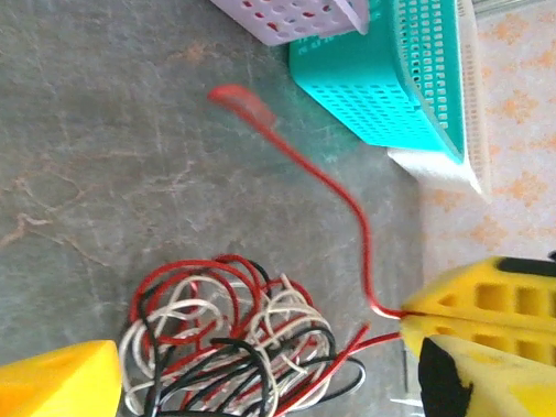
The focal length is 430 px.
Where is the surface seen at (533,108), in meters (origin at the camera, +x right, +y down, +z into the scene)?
(0.424, -0.166, 0.724)

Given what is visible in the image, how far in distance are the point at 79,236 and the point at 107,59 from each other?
0.295 ft

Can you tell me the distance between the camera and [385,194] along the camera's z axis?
58.3 centimetres

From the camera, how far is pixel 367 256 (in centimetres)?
49.7

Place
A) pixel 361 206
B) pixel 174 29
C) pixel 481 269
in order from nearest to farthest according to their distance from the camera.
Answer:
1. pixel 481 269
2. pixel 174 29
3. pixel 361 206

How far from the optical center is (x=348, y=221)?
0.466 m

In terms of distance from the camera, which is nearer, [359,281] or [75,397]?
[75,397]

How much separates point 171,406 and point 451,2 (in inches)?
21.34

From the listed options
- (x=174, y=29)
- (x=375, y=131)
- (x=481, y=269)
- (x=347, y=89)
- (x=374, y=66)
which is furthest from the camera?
(x=375, y=131)

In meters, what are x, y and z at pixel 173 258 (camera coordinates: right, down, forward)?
(-0.059, 0.028, 0.244)

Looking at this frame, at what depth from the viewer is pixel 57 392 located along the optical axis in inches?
2.70

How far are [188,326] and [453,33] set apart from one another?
0.473 m

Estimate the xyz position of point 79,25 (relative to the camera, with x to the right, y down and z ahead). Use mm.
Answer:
(-95, -88, 201)

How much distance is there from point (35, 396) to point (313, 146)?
1.168 feet

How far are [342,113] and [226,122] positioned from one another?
166 millimetres

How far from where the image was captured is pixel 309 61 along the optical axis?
35.3cm

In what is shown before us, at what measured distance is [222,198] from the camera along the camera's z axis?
0.935 ft

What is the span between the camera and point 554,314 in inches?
6.33

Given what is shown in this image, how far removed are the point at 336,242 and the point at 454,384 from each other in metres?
0.358

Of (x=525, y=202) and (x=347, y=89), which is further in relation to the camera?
(x=525, y=202)

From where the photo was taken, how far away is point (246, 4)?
28.7 cm

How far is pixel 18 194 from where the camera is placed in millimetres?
172

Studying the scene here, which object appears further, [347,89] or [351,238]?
[351,238]
